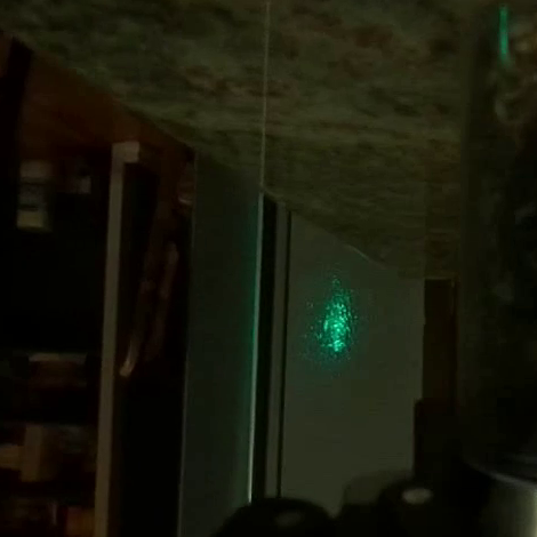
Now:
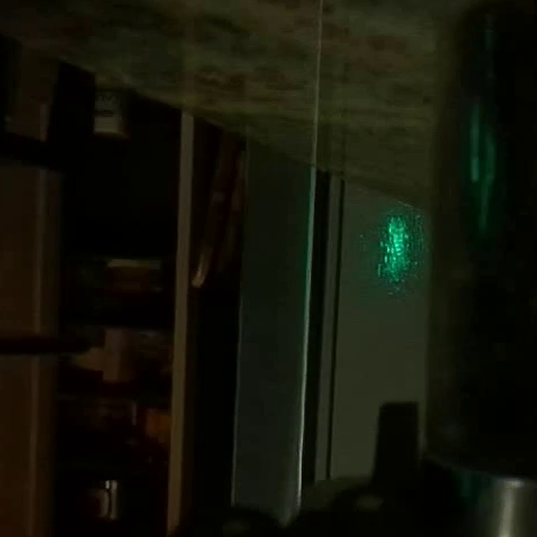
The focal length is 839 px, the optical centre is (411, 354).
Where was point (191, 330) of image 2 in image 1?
[116, 424]
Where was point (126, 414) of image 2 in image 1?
[45, 515]
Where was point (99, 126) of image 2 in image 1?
[23, 220]
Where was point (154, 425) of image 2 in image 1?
[76, 525]
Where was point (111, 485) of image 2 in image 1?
out of view
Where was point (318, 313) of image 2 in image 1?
[265, 371]
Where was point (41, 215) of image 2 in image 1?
out of view
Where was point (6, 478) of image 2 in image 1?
out of view
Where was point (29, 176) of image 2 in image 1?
out of view
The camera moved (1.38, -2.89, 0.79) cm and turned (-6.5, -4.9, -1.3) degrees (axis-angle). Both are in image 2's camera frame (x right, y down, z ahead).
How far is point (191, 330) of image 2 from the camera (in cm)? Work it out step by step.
In image 1: (116, 424)
Lens distortion: small
With the camera's turn undone = (116, 424) rotated by (6.5, 4.9, 1.3) degrees = (195, 322)
Shift in y = 322 - 330 = -8 px, too small to triangulate
Depth ≈ 316.1 cm
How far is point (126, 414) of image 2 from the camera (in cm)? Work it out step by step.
In image 1: (45, 515)
Lens distortion: small
With the camera's turn undone = (45, 515) rotated by (6.5, 4.9, 1.3) degrees = (130, 407)
Shift in y = 407 - 414 = -7 px, too small to triangulate
Depth ≈ 343.9 cm
